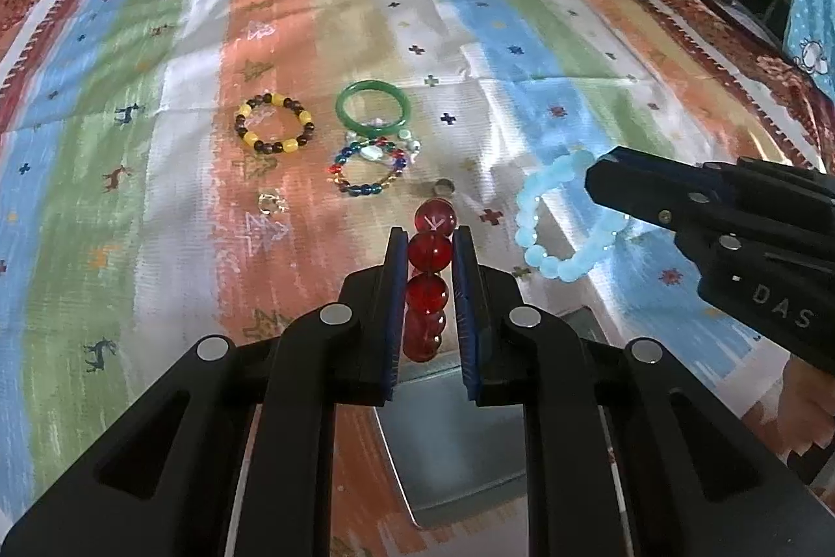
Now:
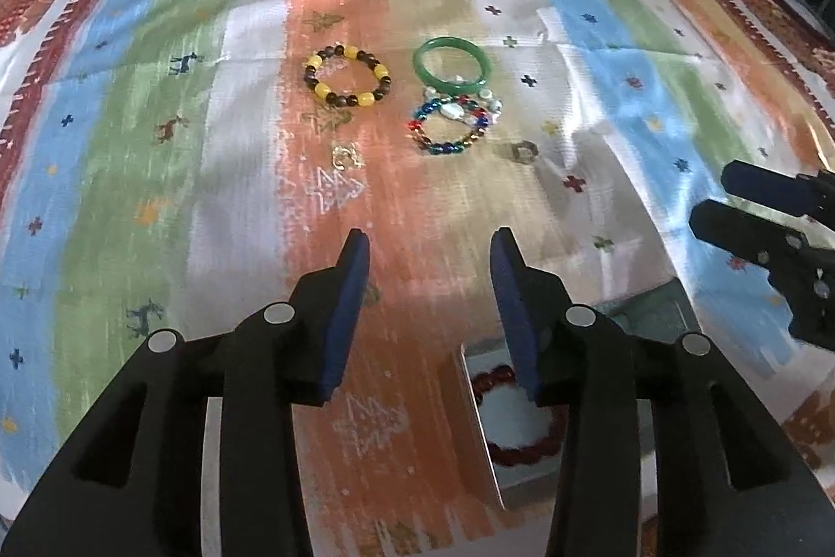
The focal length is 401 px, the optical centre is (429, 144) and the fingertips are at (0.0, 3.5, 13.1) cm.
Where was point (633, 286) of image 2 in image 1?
[553, 310]
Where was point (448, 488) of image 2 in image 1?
[379, 506]
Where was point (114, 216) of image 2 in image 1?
[69, 260]
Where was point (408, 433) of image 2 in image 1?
[336, 457]
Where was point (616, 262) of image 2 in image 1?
[534, 290]
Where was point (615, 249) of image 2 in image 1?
[533, 277]
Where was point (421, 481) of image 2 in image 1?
[352, 499]
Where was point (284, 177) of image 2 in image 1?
[216, 222]
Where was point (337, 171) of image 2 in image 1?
[263, 215]
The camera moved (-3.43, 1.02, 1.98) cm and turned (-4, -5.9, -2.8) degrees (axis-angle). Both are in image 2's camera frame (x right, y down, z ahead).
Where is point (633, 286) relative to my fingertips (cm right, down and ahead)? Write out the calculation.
In image 1: (553, 310)
Lens distortion: too large to triangulate
Depth: about 25.9 cm
Right of the camera: about 15.3 cm
Down from the camera: about 10.7 cm
From the fingertips = (right, down, depth) - fingertips = (15.3, 10.7, 25.9) - (0.0, 3.5, 13.1) = (15.3, 7.2, 12.8) cm
If I closed now, would that point be between the fingertips? no
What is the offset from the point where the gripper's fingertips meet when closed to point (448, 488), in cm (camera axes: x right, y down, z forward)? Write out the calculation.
In image 1: (379, 506)
Lens distortion: too large to triangulate
Depth: about 16.5 cm
Right of the camera: about 1.1 cm
Down from the camera: about 19.7 cm
From the fingertips = (right, down, depth) - fingertips = (1.1, 19.7, 16.5) - (0.0, 3.5, 13.1) = (1.1, 16.2, 3.4) cm
If I closed now, would that point be between the fingertips? no
